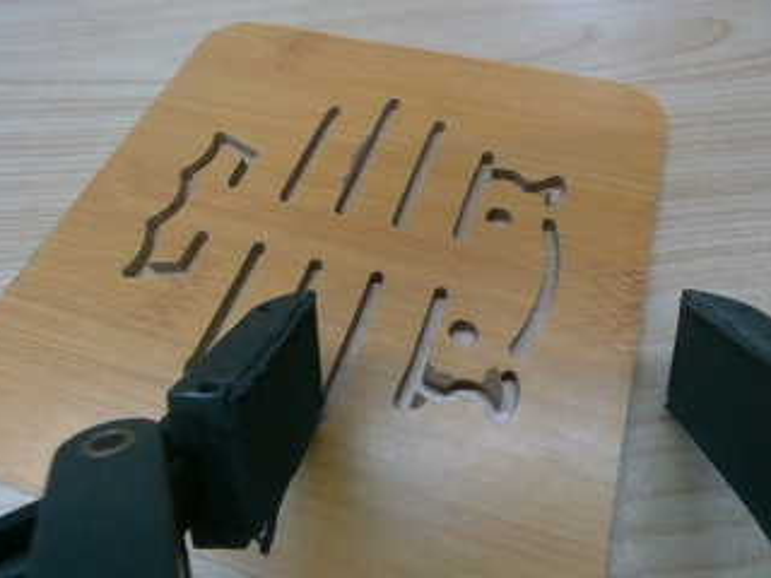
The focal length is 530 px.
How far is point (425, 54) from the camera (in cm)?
15.9
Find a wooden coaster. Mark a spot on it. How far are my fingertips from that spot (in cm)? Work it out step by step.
Where the fingertips would meet: pixel (492, 319), depth ≈ 11.2 cm
Wooden coaster: pixel (422, 184), depth ≈ 13.4 cm
Forward = object depth - fingertip depth = 13.4 - 11.2 = 2.2 cm
Right of the fingertips ≈ -1.6 cm
Down from the fingertips ≈ -3.3 cm
Total distance = √(forward² + right² + down²) = √(2.2² + (-1.6)² + (-3.3)²) = 4.3 cm
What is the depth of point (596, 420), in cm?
10.2
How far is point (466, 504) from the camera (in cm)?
9.7
